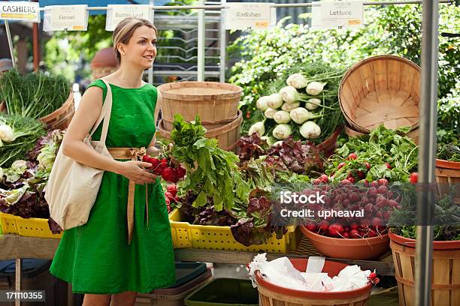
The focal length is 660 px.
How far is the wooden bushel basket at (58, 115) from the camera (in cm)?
514.1
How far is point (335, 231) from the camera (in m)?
3.31
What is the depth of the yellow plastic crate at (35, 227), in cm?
377.3
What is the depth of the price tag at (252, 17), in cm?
432.0
